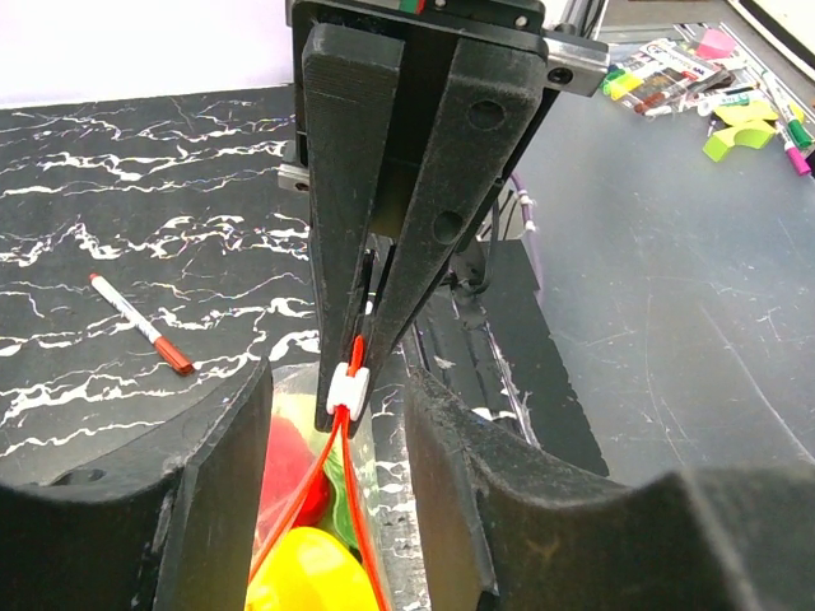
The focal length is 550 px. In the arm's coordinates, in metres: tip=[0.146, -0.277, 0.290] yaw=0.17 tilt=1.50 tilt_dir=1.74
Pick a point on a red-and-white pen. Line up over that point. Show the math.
Red-and-white pen: at (175, 357)
Going straight down, the gripper lands at: (332, 411)
Gap right in the image: about -0.123 m
Gap up in the image: about 0.165 m
Image right, in the arm's axes = (cos(yaw), sin(yaw)) = (cos(0.17), sin(0.17)) = (0.986, 0.169)
Image up, in the arm's axes = (-sin(yaw), cos(yaw)) = (-0.169, 0.986)
Move = gap right * image right + gap up * image up = -0.123 * (0.986, 0.169) + 0.165 * (-0.169, 0.986) = (-0.149, 0.142) m
Target = tip + move = (0.146, -0.277) + (-0.149, 0.142) = (-0.003, -0.135) m
Length of the move = sqrt((-0.149)^2 + 0.142^2) = 0.206 m
Already lined up (within 0.02 m)? 0.206 >= 0.02, so no
